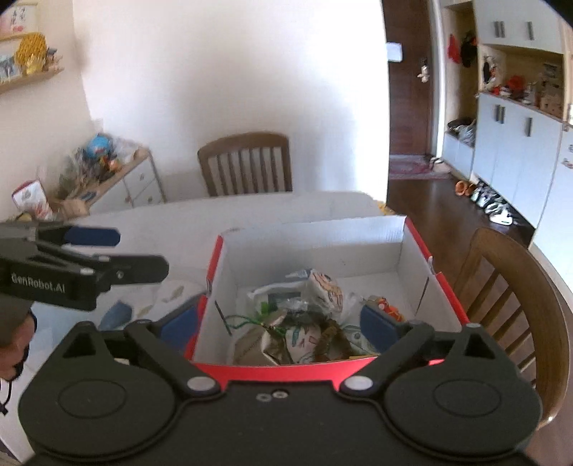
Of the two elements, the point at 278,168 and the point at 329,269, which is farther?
the point at 278,168

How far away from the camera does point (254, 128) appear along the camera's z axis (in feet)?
4.037

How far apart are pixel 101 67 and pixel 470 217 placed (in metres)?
2.740

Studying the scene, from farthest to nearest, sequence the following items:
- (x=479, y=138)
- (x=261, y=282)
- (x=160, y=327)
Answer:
(x=479, y=138)
(x=261, y=282)
(x=160, y=327)

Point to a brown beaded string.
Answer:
(328, 341)

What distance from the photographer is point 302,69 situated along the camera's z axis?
1.041m

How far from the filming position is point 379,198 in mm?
1431

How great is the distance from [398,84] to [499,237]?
8.652ft

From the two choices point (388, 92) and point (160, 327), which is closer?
point (160, 327)

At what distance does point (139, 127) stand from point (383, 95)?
128.4 centimetres

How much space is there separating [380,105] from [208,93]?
0.842m

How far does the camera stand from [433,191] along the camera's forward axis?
2137 mm

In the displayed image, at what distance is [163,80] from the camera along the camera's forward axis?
1064 mm

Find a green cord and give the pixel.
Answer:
(245, 321)

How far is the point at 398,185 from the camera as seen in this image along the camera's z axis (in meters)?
2.273

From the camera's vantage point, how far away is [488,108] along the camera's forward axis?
1492 mm

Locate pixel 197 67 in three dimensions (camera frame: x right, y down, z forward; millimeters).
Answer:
(-399, -853, 1037)

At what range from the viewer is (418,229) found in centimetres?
171.4

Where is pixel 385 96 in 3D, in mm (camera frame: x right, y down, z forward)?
(513, -722, 1087)
